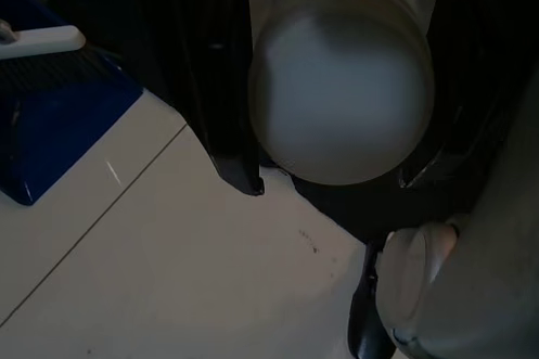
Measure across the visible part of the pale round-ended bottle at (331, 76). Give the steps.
Real span ≈ 3.2 cm
Edges: (249, 76), (433, 76)
Span in the image = 433 - 249 = 184 px
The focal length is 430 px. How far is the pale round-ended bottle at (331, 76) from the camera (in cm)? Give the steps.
Depth = focal length × real span / span in the image = 430 × 3.2 / 184 = 7.5 cm
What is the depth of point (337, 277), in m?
0.607
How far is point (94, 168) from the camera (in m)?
0.650
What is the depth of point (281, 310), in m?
0.596
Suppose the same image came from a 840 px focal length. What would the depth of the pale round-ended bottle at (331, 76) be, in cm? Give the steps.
Depth = focal length × real span / span in the image = 840 × 3.2 / 184 = 14.6 cm
